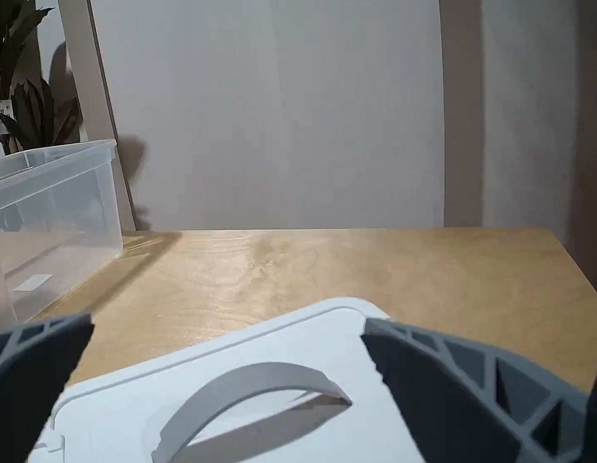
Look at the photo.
farther item, pixel (x=12, y=193) vs pixel (x=419, y=208): Pixel (x=419, y=208).
range pixel (x=302, y=140) to pixel (x=436, y=111): 0.42 m.
pixel (x=436, y=111) vs pixel (x=484, y=301) farther: Pixel (x=436, y=111).
measured depth of pixel (x=21, y=51): 1.29 m.
